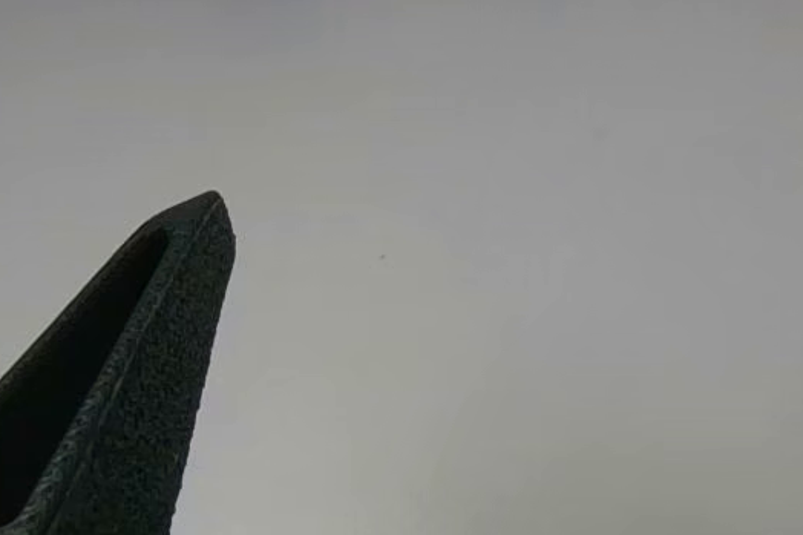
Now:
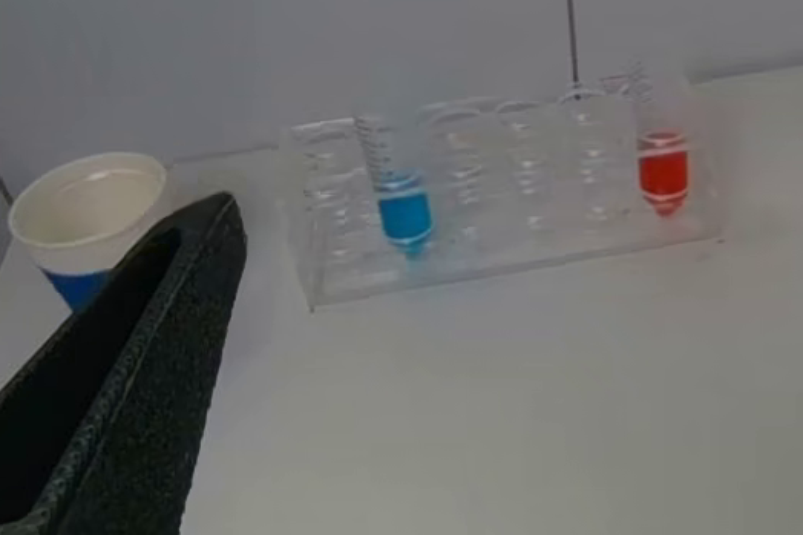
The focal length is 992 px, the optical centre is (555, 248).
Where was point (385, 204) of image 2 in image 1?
out of view
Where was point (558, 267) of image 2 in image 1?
out of view
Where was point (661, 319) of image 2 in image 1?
out of view
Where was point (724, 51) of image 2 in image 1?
out of view
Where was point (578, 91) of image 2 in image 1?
out of view
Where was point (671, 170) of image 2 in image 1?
out of view
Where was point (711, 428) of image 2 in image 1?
out of view
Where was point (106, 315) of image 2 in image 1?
on the gripper
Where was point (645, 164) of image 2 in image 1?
out of view
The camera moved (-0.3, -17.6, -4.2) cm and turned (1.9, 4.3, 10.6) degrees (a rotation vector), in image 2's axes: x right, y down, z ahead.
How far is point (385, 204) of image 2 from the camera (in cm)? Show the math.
In image 1: out of view, so can't triangulate
Estimated depth ~ 53.2 cm
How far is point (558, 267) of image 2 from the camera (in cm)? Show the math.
In image 1: out of view, so can't triangulate
Estimated depth ~ 56.0 cm
